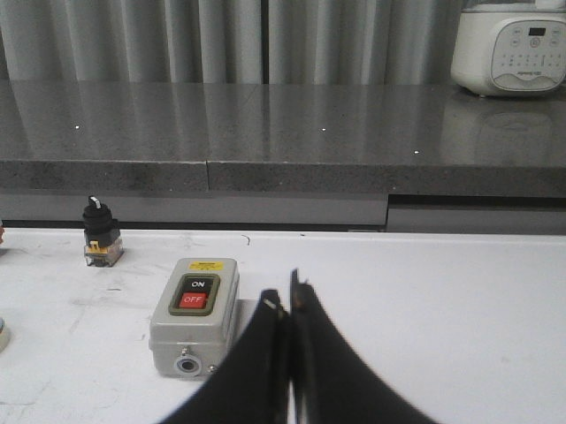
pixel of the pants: pants not visible
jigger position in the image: not visible
depth at pixel column 257, row 48: 1070 mm
